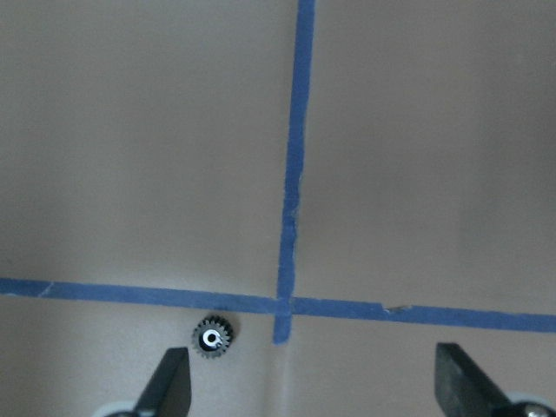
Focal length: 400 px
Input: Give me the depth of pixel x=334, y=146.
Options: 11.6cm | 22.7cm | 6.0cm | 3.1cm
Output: 22.7cm
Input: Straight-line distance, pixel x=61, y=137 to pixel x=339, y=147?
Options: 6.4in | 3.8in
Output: 6.4in
